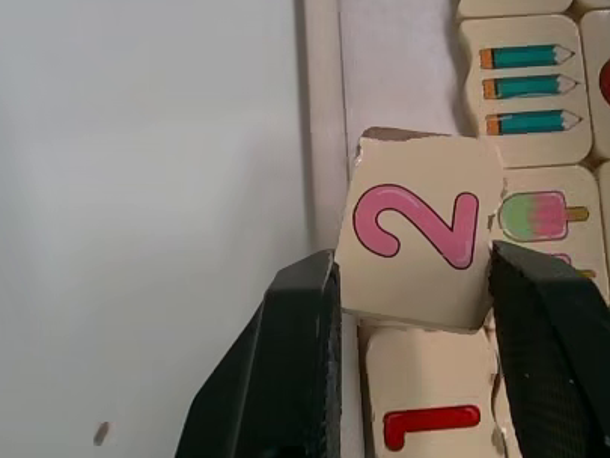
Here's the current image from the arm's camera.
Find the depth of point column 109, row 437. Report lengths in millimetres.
142
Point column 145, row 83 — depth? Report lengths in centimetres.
15
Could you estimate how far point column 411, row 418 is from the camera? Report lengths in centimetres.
13
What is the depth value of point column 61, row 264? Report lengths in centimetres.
15
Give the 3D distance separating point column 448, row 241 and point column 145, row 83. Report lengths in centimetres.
9
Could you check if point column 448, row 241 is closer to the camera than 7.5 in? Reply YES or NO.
YES.
